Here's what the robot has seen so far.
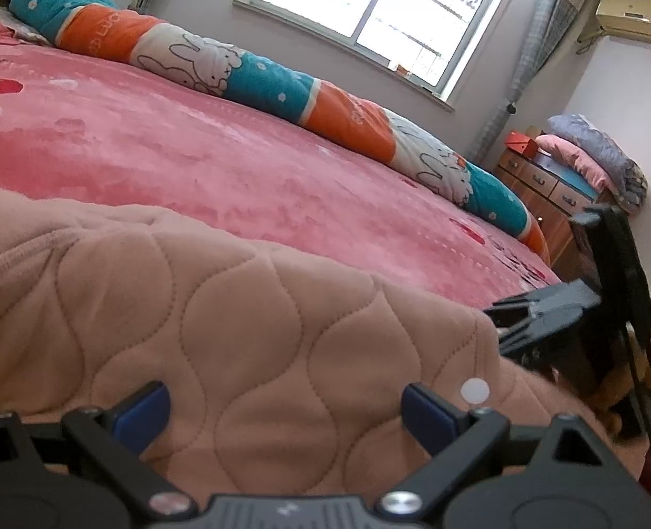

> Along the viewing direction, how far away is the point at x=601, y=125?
about 176.8cm
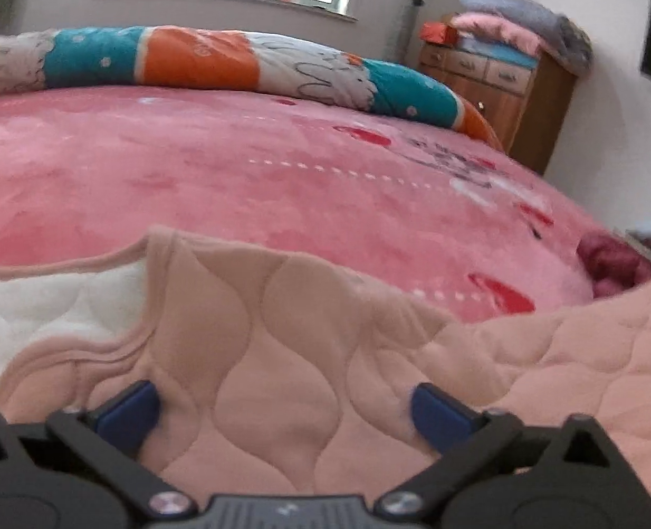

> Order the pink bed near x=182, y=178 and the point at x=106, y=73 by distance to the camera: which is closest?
the pink bed near x=182, y=178
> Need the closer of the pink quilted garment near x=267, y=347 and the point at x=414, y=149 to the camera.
the pink quilted garment near x=267, y=347
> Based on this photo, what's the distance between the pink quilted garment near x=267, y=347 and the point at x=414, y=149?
about 43.4cm
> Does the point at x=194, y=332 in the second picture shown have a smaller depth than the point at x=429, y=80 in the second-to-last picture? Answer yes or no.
yes
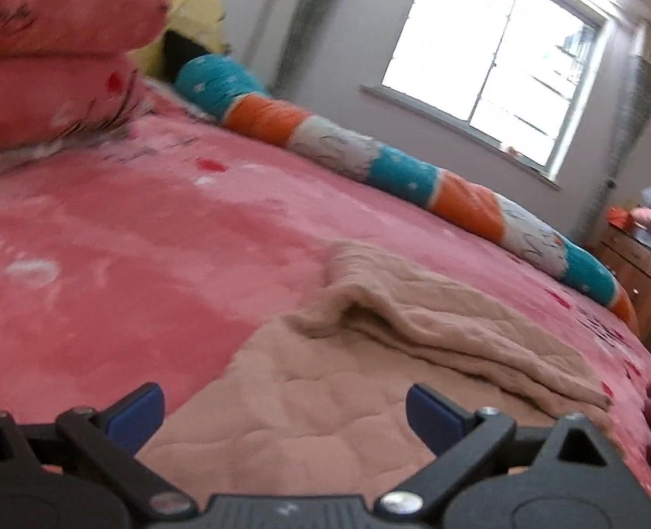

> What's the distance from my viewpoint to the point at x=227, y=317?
about 32.3cm
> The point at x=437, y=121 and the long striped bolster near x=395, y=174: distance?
about 145.7cm
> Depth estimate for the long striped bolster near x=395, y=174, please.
about 112.2cm
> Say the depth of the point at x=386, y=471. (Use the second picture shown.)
about 11.7cm
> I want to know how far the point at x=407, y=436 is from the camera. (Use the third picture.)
about 24.8cm
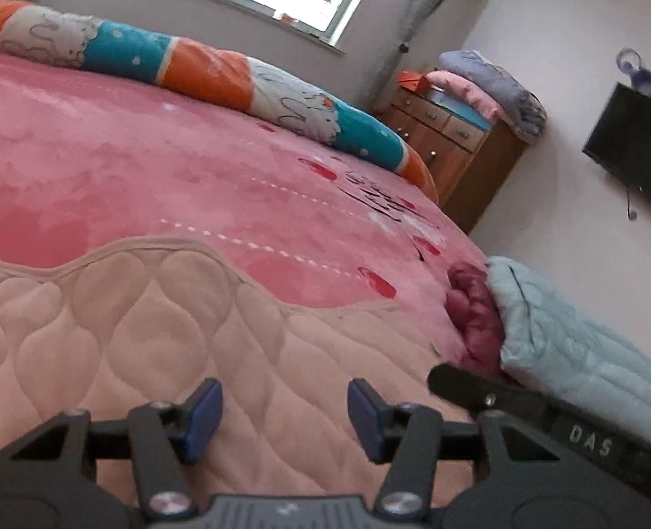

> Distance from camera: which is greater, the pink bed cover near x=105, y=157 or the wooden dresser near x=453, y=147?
the wooden dresser
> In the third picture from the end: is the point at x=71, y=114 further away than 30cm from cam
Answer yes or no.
yes
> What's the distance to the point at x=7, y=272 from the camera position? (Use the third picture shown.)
about 24.6cm
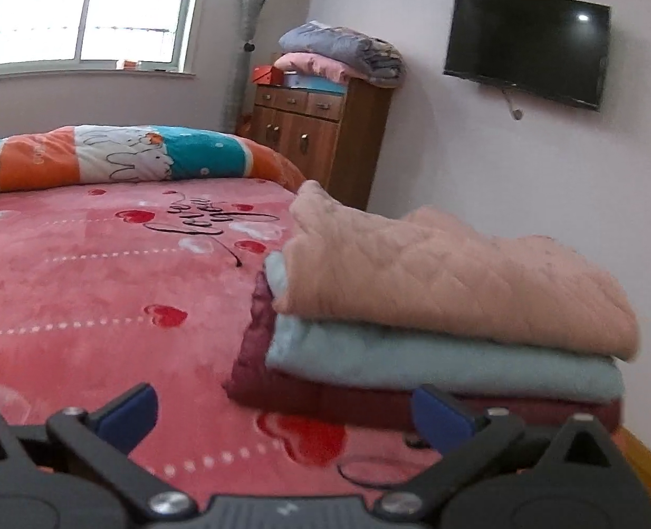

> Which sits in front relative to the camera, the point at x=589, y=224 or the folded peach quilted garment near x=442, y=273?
the folded peach quilted garment near x=442, y=273
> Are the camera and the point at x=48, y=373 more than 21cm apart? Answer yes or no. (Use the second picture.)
no
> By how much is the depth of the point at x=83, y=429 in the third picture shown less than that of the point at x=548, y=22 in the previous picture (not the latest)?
155.3cm
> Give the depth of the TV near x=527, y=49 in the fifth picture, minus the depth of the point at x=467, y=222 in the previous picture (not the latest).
-79.5cm
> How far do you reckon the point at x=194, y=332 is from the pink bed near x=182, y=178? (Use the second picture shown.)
about 17.5cm
